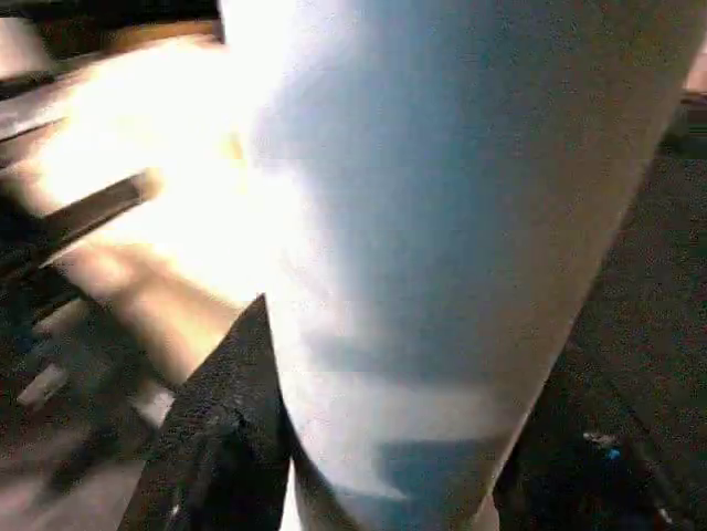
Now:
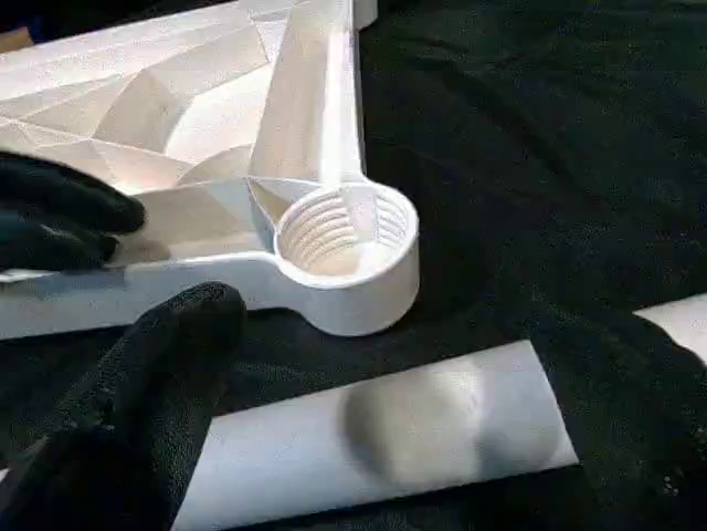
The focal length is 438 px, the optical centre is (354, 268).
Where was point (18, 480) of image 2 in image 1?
on the gripper
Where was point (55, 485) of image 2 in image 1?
on the gripper
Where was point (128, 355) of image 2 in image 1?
on the gripper
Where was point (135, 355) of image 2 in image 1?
on the gripper
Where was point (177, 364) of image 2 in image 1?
on the gripper
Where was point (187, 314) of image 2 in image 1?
on the gripper
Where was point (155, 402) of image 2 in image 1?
on the gripper
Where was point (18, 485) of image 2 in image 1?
on the gripper
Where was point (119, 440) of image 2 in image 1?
on the gripper
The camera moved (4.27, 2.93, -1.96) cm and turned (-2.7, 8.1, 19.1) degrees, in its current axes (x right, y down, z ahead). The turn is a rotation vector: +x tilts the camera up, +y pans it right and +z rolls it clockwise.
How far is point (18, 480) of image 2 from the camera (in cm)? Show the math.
Match in image 1: it moves with the camera, so can't triangulate
Depth by eye ≈ 4.9 cm
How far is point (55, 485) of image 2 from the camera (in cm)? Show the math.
Match in image 1: it moves with the camera, so can't triangulate
Depth by eye ≈ 5.0 cm
